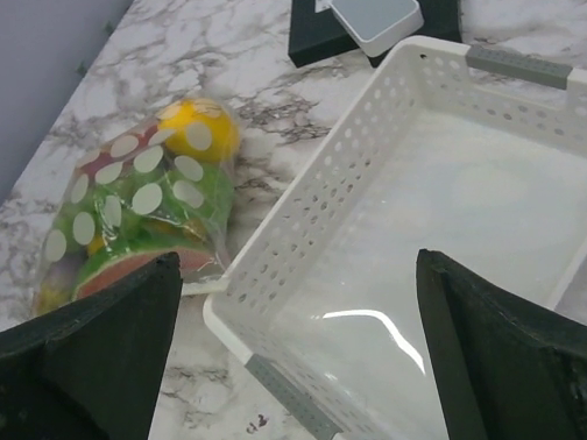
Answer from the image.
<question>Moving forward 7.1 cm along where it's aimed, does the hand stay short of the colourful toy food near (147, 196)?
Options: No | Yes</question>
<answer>Yes</answer>
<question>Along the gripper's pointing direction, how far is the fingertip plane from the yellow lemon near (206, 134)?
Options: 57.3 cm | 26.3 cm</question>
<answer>26.3 cm</answer>
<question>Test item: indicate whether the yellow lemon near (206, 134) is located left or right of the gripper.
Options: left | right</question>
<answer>left</answer>
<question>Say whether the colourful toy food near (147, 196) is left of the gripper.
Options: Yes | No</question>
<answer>Yes</answer>
